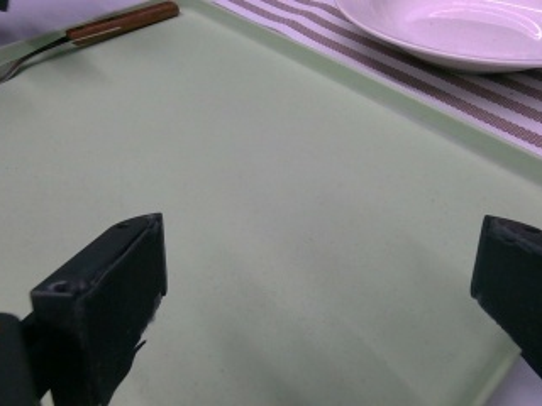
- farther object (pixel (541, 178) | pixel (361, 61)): pixel (361, 61)
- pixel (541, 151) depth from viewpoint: 194 mm
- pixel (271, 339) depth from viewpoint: 136 mm
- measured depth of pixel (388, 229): 164 mm
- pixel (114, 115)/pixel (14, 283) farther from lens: pixel (114, 115)
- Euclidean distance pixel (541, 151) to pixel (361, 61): 132 mm
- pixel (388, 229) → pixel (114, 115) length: 185 mm
